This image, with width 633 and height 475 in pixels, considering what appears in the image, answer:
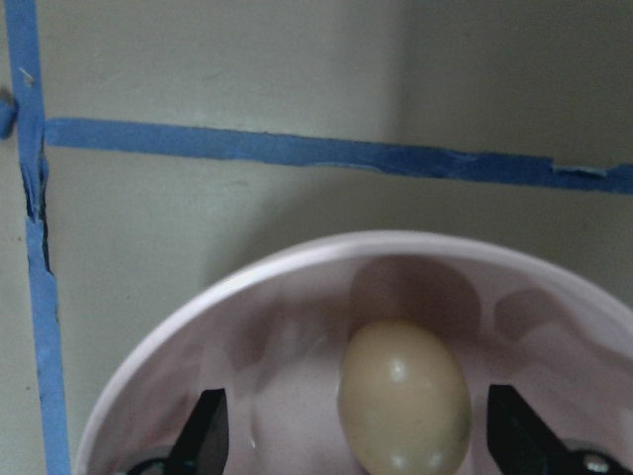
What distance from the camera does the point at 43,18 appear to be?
5.61 inches

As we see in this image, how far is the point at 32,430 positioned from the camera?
18.3 cm

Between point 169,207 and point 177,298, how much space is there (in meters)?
0.03

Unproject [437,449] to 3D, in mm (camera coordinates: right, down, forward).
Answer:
(35, 64, 137)

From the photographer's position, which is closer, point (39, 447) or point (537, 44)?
point (537, 44)

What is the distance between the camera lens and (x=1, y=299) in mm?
168

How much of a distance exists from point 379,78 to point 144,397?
4.59 inches

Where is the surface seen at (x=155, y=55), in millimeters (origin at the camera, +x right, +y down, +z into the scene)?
(-52, -57, 145)

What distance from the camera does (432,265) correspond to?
151 mm

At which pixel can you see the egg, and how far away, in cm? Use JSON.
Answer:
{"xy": [404, 397], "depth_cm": 13.7}

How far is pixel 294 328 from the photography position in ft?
0.52

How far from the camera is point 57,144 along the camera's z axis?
15.3 cm

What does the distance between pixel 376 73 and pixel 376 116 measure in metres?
0.01

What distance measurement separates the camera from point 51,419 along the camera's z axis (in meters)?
0.18

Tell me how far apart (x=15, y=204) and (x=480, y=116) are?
0.528 ft

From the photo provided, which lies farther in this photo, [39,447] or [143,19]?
[39,447]

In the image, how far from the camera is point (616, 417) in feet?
0.43
